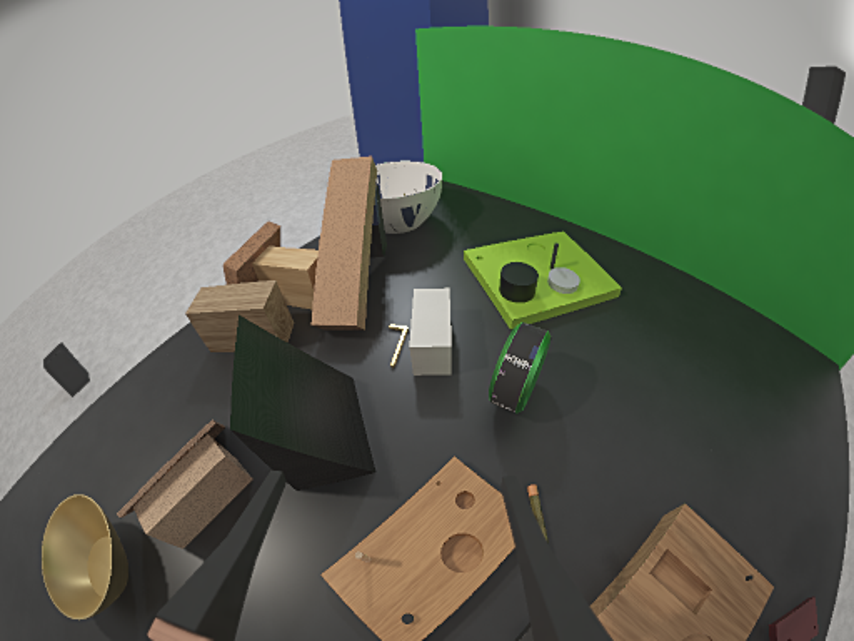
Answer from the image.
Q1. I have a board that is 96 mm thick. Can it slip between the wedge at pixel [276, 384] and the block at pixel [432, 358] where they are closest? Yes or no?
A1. No

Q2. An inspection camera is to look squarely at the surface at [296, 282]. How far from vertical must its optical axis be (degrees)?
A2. About 90°

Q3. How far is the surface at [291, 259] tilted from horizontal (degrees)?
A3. About 2°

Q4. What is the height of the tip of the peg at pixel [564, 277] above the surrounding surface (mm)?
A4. About 10 mm

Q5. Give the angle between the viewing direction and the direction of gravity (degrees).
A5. About 45°

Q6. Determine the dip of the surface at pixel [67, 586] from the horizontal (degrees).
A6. About 58°

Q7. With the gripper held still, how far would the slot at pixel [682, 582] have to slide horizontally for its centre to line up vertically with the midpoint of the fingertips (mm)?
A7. About 217 mm

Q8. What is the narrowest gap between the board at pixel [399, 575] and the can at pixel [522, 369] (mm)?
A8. About 63 mm

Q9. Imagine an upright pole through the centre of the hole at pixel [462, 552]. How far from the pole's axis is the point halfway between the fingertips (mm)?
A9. About 31 mm

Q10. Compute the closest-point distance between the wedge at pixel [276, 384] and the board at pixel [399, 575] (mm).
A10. About 46 mm

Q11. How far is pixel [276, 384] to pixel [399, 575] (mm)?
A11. About 185 mm

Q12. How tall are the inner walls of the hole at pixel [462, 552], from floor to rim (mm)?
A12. About 12 mm

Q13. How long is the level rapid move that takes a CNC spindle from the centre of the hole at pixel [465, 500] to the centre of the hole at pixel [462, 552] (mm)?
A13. About 46 mm

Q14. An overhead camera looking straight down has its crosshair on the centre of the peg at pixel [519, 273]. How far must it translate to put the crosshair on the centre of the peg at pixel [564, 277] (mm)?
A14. About 70 mm

